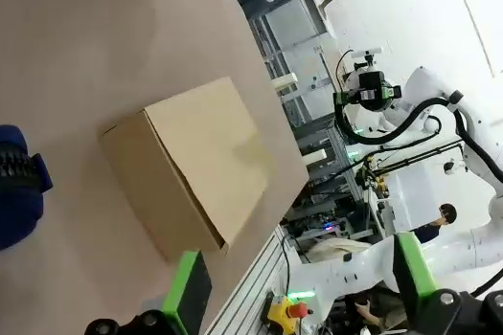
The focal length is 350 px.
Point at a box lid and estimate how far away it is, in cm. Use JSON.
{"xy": [204, 126], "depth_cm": 44.4}
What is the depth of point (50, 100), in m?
0.310
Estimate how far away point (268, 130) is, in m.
0.896
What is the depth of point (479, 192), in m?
2.935
